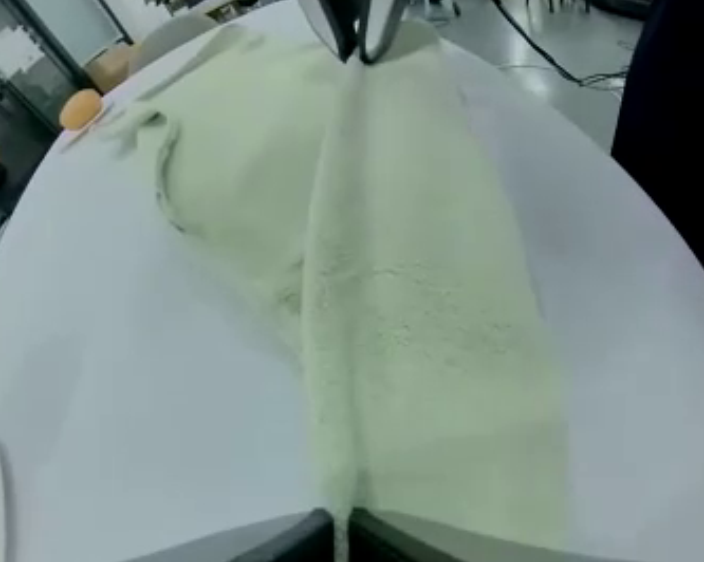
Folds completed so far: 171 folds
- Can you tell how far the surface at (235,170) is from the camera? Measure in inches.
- 8.5 in.
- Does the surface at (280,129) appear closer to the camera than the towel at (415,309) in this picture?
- No.
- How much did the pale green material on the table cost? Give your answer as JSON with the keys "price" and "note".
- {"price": null, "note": "The price can't be told from the photo."}
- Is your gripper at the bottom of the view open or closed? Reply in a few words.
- Closed, or nearly so
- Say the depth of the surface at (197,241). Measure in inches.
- 7.6 in.
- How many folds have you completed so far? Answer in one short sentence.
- I have completed 171 folds so far.
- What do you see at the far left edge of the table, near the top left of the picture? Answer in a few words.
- A rounded orange object
